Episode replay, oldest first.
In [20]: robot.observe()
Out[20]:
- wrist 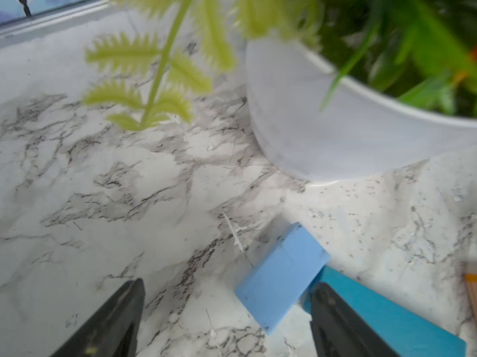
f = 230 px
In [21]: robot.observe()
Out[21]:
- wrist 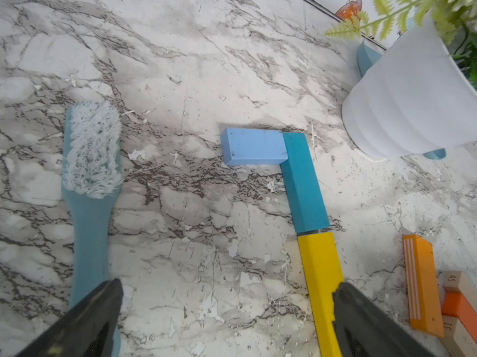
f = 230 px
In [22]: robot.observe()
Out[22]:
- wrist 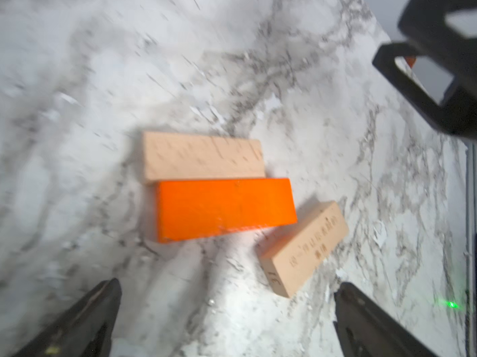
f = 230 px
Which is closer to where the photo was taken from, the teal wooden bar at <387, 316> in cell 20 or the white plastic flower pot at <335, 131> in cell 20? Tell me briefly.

Going with the white plastic flower pot.

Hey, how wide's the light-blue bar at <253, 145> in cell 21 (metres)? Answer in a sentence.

I'd say 0.031 meters.

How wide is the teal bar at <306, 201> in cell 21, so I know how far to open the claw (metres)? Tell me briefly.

Somewhere near 0.032 meters.

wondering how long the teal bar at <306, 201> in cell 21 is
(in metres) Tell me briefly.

Somewhere around 0.089 meters.

